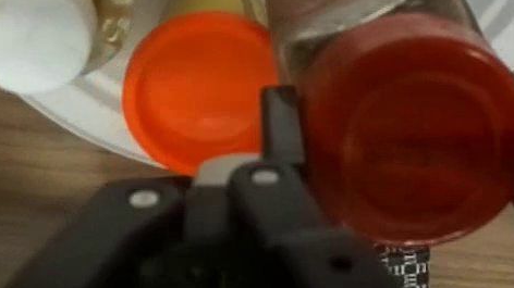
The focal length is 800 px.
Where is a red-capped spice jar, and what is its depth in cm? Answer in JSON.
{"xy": [413, 100], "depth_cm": 14.5}
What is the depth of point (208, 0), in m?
0.240
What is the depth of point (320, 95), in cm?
14.8
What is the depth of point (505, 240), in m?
0.325
